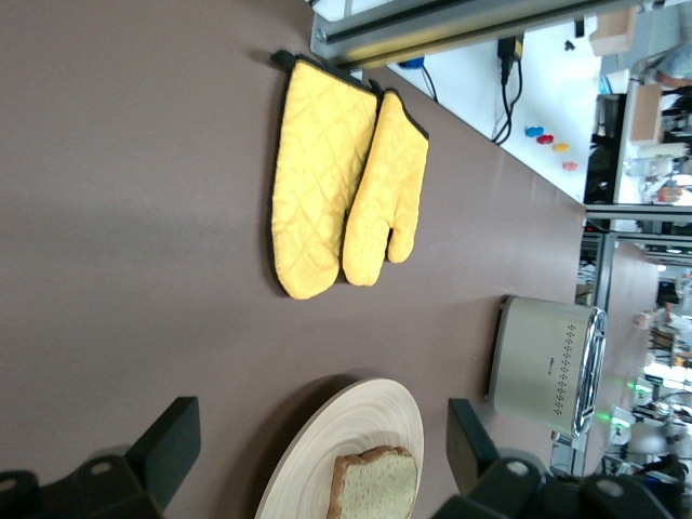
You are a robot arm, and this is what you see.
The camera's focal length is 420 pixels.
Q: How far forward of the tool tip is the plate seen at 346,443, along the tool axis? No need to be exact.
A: 33 cm.
